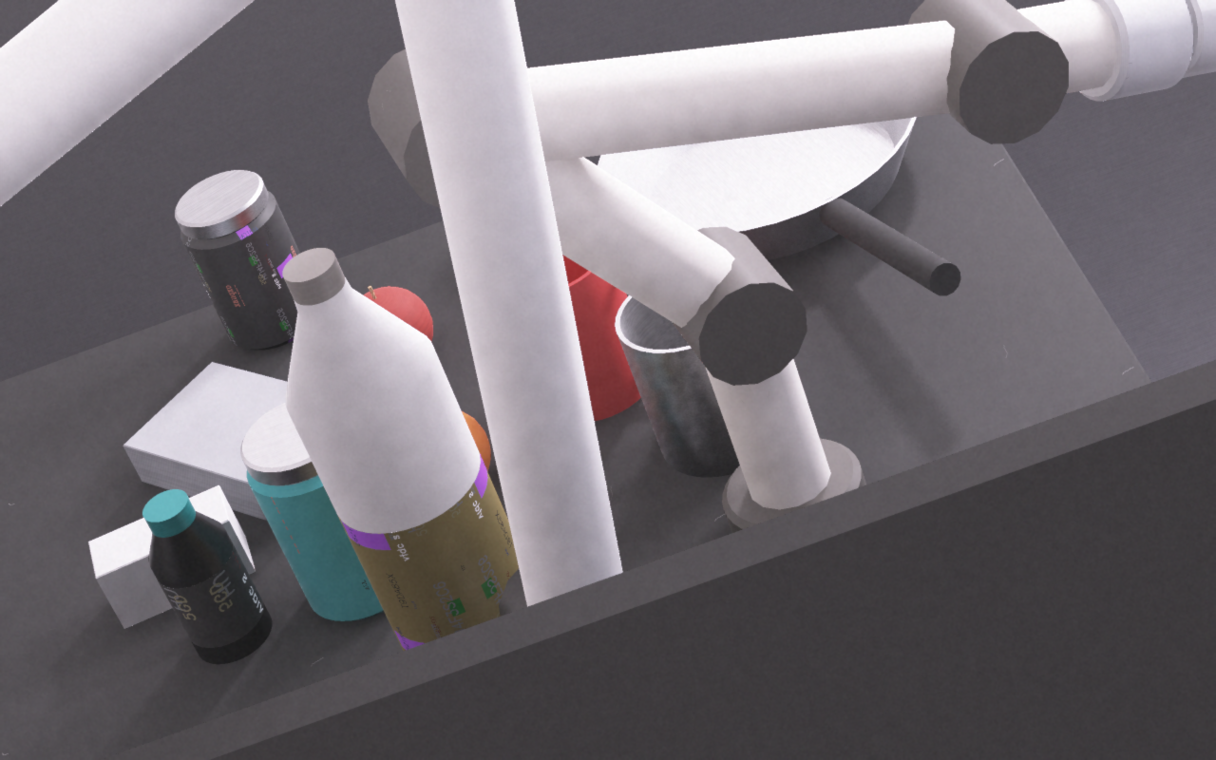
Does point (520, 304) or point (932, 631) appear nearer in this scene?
point (932, 631)

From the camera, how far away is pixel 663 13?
401.2cm

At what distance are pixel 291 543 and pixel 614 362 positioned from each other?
25.4cm

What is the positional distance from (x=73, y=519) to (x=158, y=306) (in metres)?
2.00

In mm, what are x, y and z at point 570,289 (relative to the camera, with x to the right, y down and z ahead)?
(-24, -59, 1658)

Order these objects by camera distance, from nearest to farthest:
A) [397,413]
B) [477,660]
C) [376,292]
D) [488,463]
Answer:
[477,660]
[397,413]
[488,463]
[376,292]

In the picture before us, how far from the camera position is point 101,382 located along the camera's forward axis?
1.95 m

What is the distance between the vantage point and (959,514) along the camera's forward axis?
887 mm

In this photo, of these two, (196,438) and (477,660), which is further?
(196,438)

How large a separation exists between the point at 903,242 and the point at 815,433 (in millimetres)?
191

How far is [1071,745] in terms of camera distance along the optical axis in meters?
0.96

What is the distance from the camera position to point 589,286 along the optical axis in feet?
5.46

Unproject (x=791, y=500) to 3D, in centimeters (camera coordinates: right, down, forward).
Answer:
(11.0, 7.2, 153.2)

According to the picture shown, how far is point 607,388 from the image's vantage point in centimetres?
170.6

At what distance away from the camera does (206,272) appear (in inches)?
73.58

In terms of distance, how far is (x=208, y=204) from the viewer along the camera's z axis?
73.22 inches

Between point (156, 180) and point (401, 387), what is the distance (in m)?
2.78
